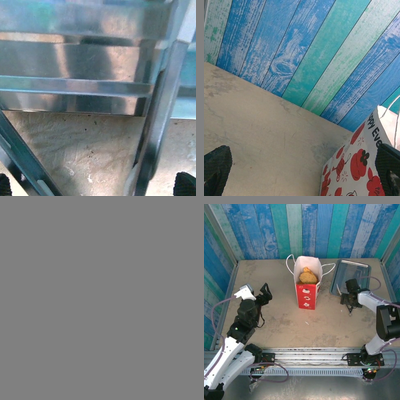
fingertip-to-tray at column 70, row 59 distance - 7.2 cm
